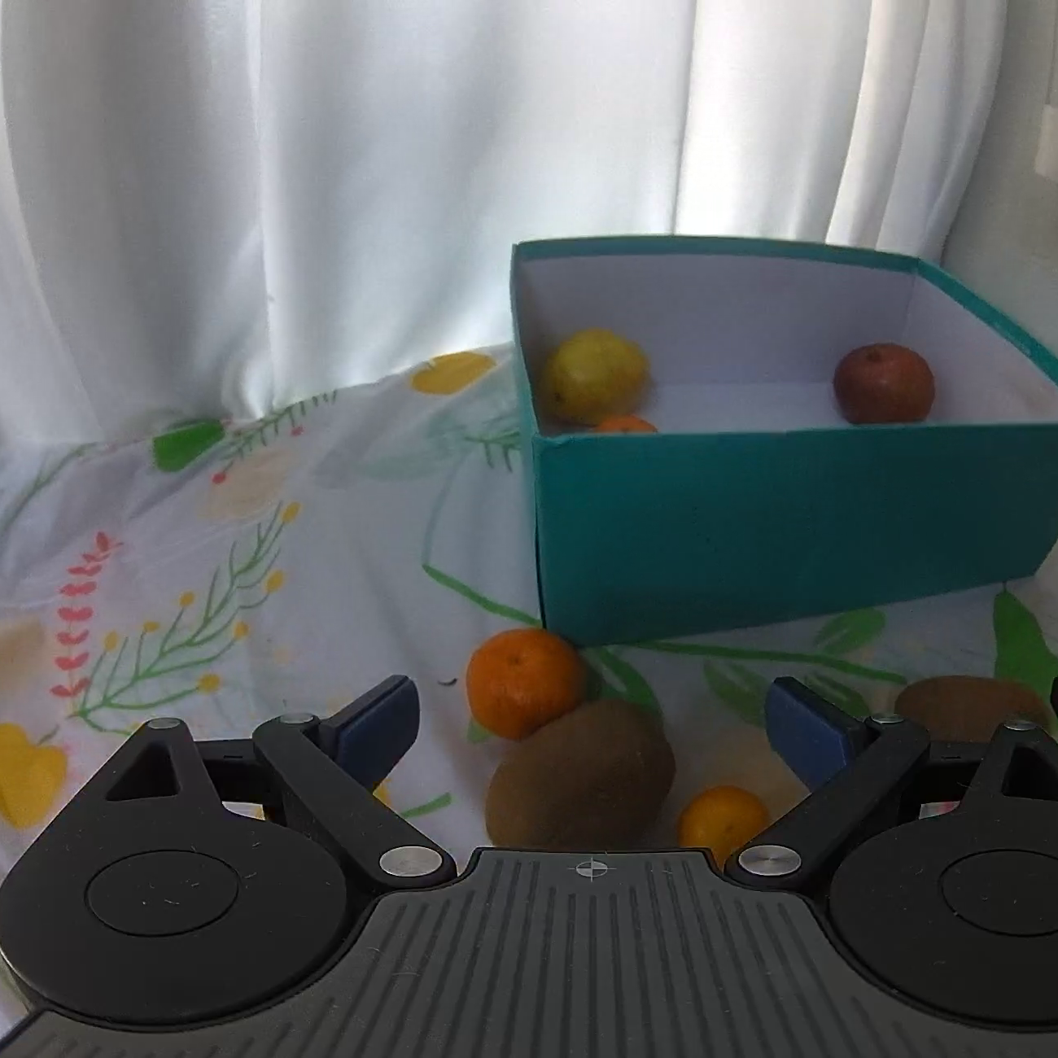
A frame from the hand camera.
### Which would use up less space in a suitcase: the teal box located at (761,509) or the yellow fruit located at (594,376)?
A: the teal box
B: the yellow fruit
B: the yellow fruit

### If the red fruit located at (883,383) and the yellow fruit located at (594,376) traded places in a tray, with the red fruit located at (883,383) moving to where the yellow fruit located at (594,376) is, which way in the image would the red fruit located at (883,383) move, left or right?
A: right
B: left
B: left

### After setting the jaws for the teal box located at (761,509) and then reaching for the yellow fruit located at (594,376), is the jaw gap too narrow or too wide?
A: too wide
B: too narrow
A: too wide

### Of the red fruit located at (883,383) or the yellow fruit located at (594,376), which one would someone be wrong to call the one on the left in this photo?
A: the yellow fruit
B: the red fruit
B: the red fruit

